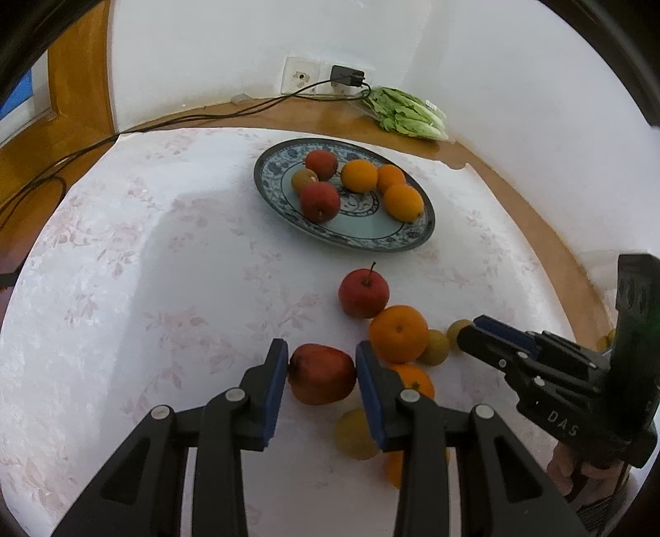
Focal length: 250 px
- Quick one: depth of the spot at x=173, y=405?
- 10.6 centimetres
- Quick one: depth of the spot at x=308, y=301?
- 16.2 centimetres
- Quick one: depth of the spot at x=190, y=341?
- 12.8 centimetres
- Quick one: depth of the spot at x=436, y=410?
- 6.8 centimetres
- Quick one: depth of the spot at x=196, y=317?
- 13.7 centimetres
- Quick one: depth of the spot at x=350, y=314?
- 15.3 centimetres
